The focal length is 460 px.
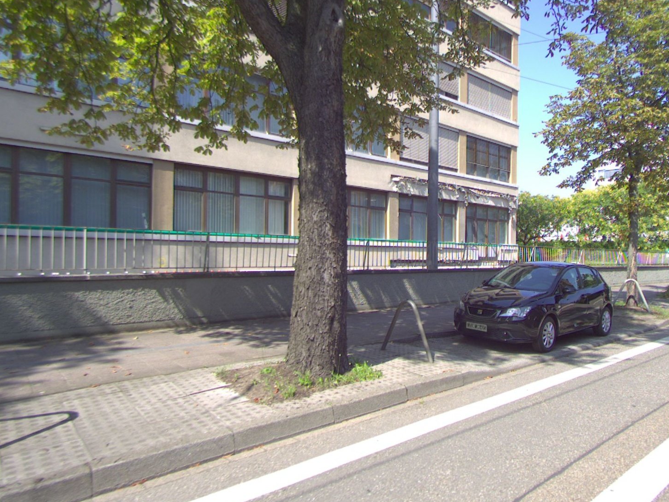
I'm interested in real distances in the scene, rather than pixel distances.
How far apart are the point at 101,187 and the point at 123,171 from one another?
92cm

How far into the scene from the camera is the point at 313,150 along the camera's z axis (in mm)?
5254

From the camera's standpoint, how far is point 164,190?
17.3 m

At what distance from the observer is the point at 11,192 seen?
48.6 feet

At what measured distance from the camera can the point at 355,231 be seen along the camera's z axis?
23.2 meters

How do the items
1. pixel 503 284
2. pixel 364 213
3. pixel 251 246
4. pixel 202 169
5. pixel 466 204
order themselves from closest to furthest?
1. pixel 503 284
2. pixel 251 246
3. pixel 202 169
4. pixel 364 213
5. pixel 466 204

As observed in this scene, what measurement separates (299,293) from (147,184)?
13.6 metres

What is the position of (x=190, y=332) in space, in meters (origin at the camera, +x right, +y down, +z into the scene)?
(-2.41, 1.33, 7.96)

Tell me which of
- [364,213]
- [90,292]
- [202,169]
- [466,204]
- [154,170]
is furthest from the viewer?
[466,204]

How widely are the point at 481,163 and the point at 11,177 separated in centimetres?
2413

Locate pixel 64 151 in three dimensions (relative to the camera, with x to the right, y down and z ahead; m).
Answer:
(-8.62, -3.07, 15.48)

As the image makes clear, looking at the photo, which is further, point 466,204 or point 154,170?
point 466,204

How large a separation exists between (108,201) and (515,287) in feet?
46.1

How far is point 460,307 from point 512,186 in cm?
2565

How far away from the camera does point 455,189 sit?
27113 millimetres

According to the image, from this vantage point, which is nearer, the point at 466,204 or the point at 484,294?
the point at 484,294

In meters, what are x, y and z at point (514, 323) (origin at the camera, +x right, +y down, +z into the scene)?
(2.90, 1.11, 7.17)

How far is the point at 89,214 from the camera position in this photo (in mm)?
16309

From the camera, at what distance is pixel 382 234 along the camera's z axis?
24.4 metres

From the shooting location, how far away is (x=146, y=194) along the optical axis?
17308 millimetres

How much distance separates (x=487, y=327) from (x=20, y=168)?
49.1ft

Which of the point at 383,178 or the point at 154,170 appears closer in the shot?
the point at 154,170

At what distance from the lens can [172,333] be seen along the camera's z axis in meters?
8.03
